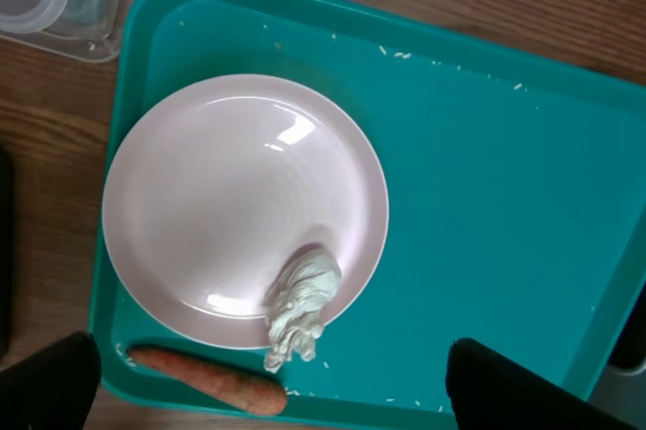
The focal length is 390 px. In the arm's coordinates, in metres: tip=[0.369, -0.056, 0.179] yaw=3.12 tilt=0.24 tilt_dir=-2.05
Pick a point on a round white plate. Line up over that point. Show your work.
Round white plate: at (245, 183)
Where the gripper would land: (246, 202)
Offset right in the image ≈ 0.000 m
Offset up in the image ≈ 0.013 m
Image right, in the arm's axes = (cos(yaw), sin(yaw)) = (cos(3.12), sin(3.12)) = (-1.000, 0.022)
Image up, in the arm's axes = (-sin(yaw), cos(yaw)) = (-0.022, -1.000)
Move = offset right * image right + offset up * image up = 0.000 * (-1.000, 0.022) + 0.013 * (-0.022, -1.000) = (0.000, -0.013) m
New position = tip + move = (0.369, -0.056) + (0.000, -0.013) = (0.369, -0.069) m
Length of the move = sqrt(0.000^2 + (-0.013)^2) = 0.013 m
Lined up already (within 0.02 m)? 0.013 < 0.02, so yes
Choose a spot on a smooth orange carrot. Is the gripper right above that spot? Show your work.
Smooth orange carrot: at (254, 393)
Where the gripper would land: (246, 202)
Offset right in the image ≈ 0.004 m
Offset up in the image ≈ -0.142 m
Image right, in the arm's axes = (cos(yaw), sin(yaw)) = (cos(3.12), sin(3.12)) = (-1.000, 0.022)
Image up, in the arm's axes = (-sin(yaw), cos(yaw)) = (-0.022, -1.000)
Move = offset right * image right + offset up * image up = 0.004 * (-1.000, 0.022) + (-0.142) * (-0.022, -1.000) = (-0.001, 0.142) m
New position = tip + move = (0.369, -0.056) + (-0.001, 0.142) = (0.368, 0.086) m
Length of the move = sqrt((-0.001)^2 + 0.142^2) = 0.142 m
Lined up (within 0.02 m)? 0.142 >= 0.02, so no
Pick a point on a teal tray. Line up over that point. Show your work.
Teal tray: at (511, 136)
Where the gripper would land: (246, 202)
Offset right in the image ≈ 0.190 m
Offset up in the image ≈ 0.046 m
Image right, in the arm's axes = (cos(yaw), sin(yaw)) = (cos(3.12), sin(3.12)) = (-1.000, 0.022)
Image up, in the arm's axes = (-sin(yaw), cos(yaw)) = (-0.022, -1.000)
Move = offset right * image right + offset up * image up = 0.190 * (-1.000, 0.022) + 0.046 * (-0.022, -1.000) = (-0.191, -0.042) m
New position = tip + move = (0.369, -0.056) + (-0.191, -0.042) = (0.178, -0.098) m
Length of the move = sqrt((-0.191)^2 + (-0.042)^2) = 0.196 m
Lined up already (within 0.02 m)? 0.196 >= 0.02, so no
